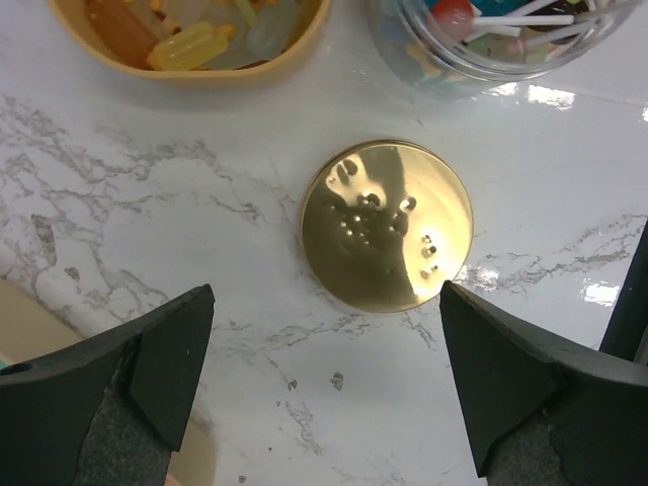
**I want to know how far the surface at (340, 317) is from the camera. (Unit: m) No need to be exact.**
0.21 m

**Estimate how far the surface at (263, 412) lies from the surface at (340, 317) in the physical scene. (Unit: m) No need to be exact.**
0.07 m

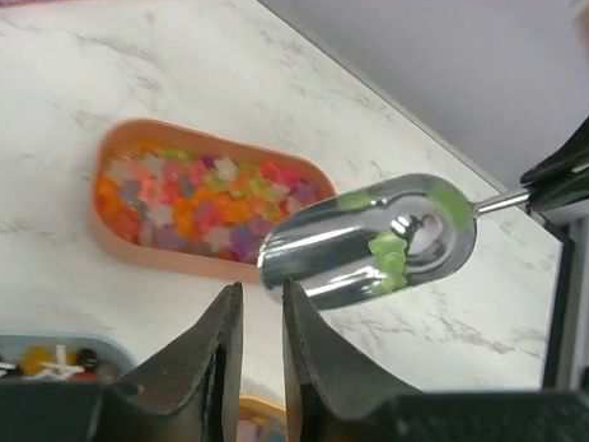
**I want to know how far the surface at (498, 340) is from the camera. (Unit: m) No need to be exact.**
0.49 m

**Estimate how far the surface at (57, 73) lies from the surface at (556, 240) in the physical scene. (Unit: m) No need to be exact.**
0.56 m

